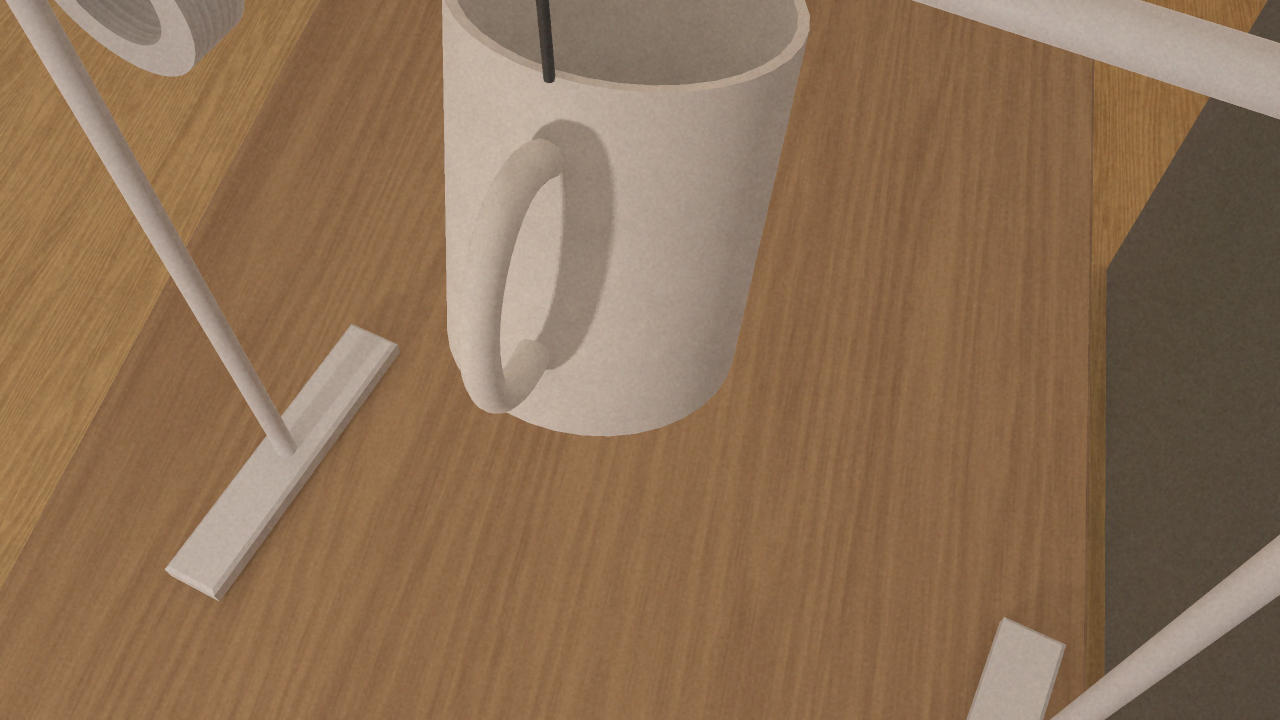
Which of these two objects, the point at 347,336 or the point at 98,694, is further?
the point at 347,336

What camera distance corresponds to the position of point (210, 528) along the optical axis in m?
0.56

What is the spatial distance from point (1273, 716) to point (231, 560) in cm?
88.7

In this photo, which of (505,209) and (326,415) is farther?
(326,415)

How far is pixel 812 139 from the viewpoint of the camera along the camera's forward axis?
2.320ft

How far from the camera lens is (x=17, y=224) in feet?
5.85

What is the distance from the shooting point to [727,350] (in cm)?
33.5

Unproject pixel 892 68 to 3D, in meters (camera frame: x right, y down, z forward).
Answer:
(0.166, -0.192, 0.740)

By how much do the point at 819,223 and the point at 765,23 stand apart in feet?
1.23

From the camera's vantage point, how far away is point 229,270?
0.65 m

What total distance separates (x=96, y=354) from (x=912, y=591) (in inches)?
57.08

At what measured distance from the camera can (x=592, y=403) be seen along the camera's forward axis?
0.32 m

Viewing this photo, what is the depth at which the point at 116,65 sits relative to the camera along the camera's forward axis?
1.97m

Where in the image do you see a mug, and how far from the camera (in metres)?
(611, 200), 0.269 metres

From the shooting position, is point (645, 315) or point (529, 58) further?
point (529, 58)

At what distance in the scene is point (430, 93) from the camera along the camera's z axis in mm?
727

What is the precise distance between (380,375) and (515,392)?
338mm

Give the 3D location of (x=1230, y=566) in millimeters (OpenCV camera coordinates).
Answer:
(584, 204, 1114)
